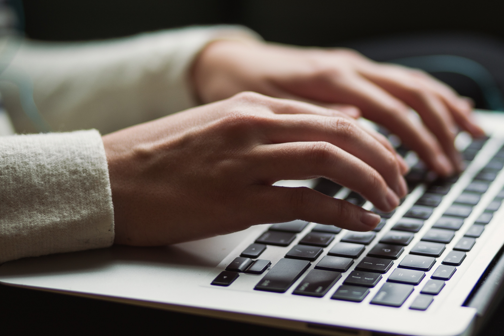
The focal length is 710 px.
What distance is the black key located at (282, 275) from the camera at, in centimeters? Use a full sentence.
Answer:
The black key located at (282, 275) lies at roughly 37.7 centimeters from the camera.
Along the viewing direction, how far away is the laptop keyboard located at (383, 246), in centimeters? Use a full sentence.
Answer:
The depth of the laptop keyboard located at (383, 246) is 40.4 centimeters.
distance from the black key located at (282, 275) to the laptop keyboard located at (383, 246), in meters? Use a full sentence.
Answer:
The laptop keyboard located at (383, 246) lies at a distance from the black key located at (282, 275) of about 0.062 meters.
